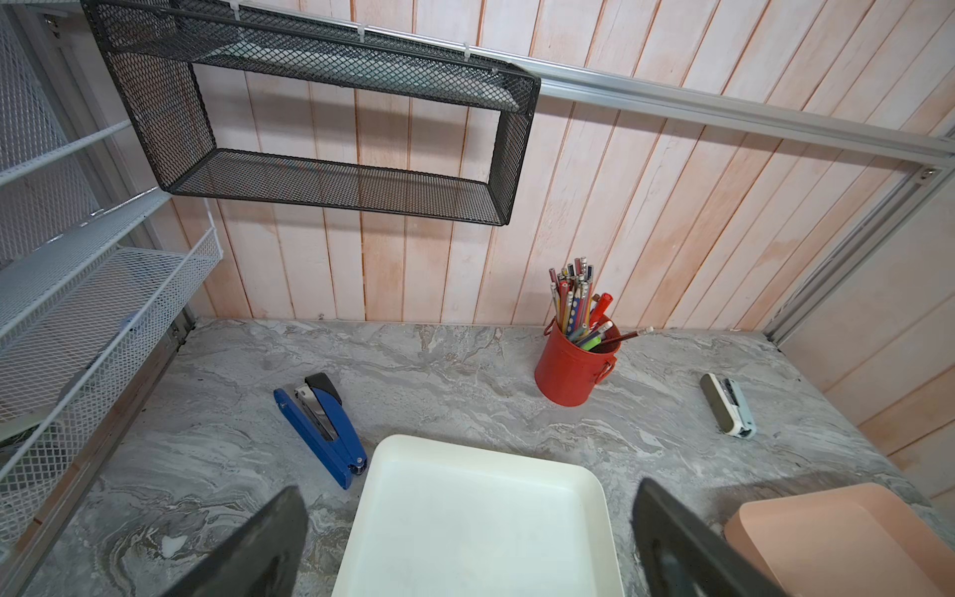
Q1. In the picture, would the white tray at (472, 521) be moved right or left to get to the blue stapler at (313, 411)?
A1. Left.

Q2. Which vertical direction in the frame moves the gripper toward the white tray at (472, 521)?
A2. Down.

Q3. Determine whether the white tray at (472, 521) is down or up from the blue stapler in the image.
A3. Down.

